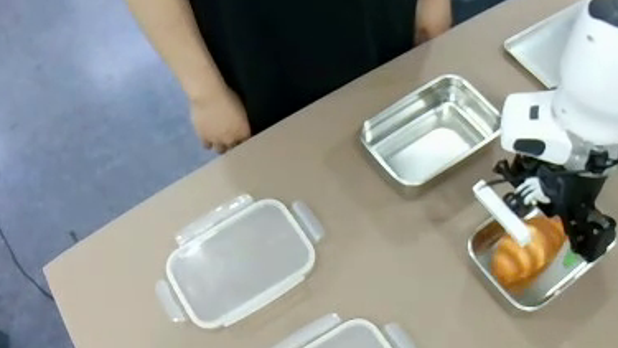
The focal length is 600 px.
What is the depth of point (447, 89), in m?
0.859
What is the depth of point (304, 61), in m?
0.873
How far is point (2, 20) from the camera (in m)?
2.410
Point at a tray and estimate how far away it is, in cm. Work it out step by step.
Location: (444, 122)
Endpoints: (379, 166), (480, 95)
Size in pixels = √((480 - 379)² + (166 - 95)²) = 123 px
Actual size ≈ 18.1 cm
Distance from the camera = focal length × actual size / size in pixels = 600 × 18.1 / 123 = 88.3 cm
